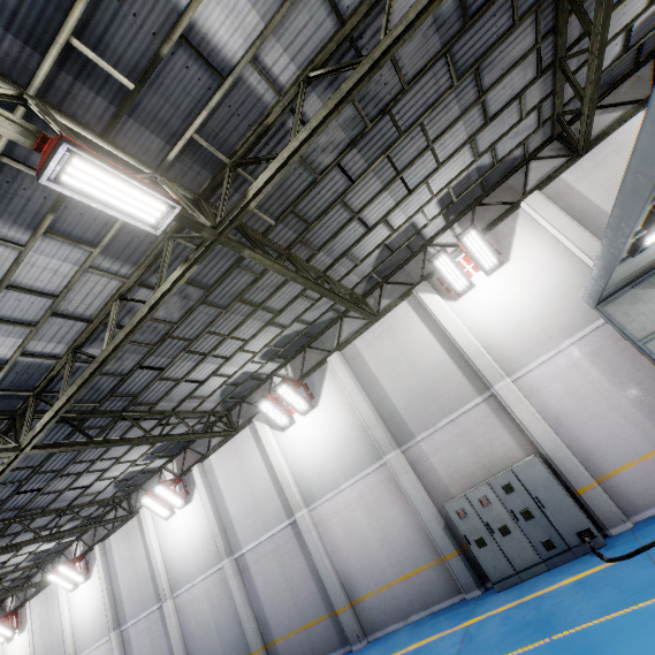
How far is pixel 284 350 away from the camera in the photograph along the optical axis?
13937mm

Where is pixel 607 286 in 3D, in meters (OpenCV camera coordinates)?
(5.38, -0.80, 7.35)

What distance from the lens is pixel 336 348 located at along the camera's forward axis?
13562 millimetres

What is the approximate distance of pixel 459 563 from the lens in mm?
10222

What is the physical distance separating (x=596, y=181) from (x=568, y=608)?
10.3 metres

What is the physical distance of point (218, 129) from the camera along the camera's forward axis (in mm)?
6233

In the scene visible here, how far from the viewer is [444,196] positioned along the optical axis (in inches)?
438

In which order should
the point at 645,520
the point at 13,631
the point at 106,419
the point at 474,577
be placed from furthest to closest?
the point at 13,631
the point at 106,419
the point at 474,577
the point at 645,520

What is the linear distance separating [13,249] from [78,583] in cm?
2012

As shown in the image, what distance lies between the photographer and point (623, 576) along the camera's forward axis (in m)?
6.94

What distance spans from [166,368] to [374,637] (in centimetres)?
1025

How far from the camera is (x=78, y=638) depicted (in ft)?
58.1

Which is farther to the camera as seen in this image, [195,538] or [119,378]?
[195,538]

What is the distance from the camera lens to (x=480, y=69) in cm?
807

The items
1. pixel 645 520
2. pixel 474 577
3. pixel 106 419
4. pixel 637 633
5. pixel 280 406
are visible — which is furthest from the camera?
pixel 280 406

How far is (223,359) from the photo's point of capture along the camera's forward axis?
12.3 metres

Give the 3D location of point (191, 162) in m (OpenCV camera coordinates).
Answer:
(-2.42, -2.92, 6.45)

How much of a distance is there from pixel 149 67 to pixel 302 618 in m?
15.4

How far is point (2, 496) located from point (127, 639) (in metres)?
9.30

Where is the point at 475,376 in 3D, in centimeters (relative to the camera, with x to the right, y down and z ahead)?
(438, 147, 1112)

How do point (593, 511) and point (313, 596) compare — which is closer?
point (593, 511)

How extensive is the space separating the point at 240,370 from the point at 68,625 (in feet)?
57.4

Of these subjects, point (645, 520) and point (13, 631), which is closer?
point (645, 520)
